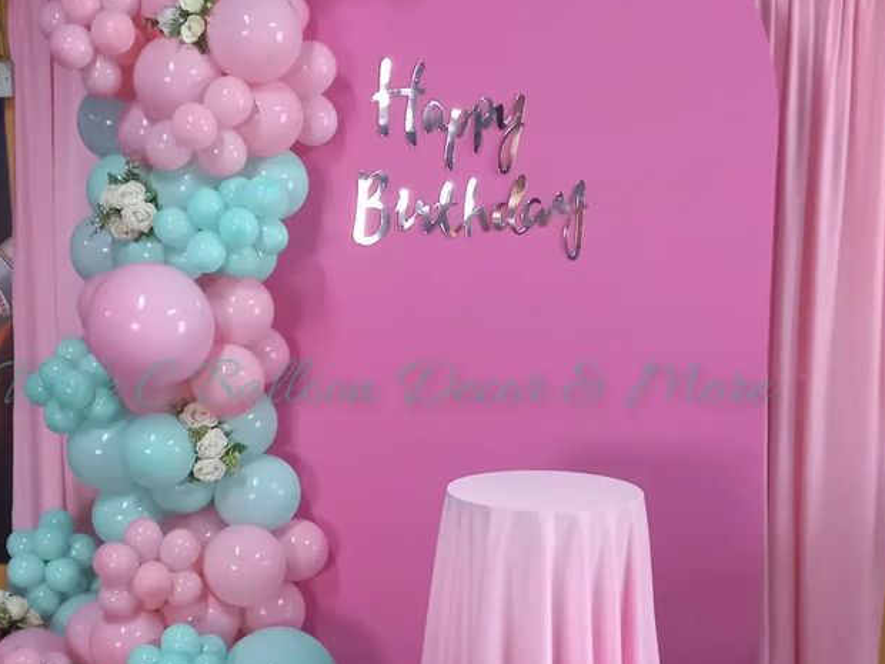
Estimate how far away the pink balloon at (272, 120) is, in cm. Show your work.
Edges: (272, 83), (271, 157)
Real span ≈ 16.3 cm
Span in pixels = √((272 − 271)² + (157 − 83)²) = 74 px
Focal length ≈ 1240 px
Depth = focal length × real span ÷ span in pixels = 1240 × 16.3 ÷ 74 = 273.1 cm
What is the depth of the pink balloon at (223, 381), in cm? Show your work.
Edges: (253, 352), (209, 413)
Real span ≈ 17.1 cm
Span in pixels = √((253 − 209)² + (413 − 352)²) = 75 px
Depth = focal length × real span ÷ span in pixels = 1240 × 17.1 ÷ 75 = 282.7 cm
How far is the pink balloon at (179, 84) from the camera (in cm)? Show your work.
Edges: (132, 75), (216, 75)
Real span ≈ 18.1 cm
Span in pixels = 216 − 132 = 84 px
Depth = focal length × real span ÷ span in pixels = 1240 × 18.1 ÷ 84 = 267.2 cm
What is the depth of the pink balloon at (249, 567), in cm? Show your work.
Edges: (202, 567), (286, 567)
Real span ≈ 19.3 cm
Span in pixels = 286 − 202 = 84 px
Depth = focal length × real span ÷ span in pixels = 1240 × 19.3 ÷ 84 = 284.9 cm
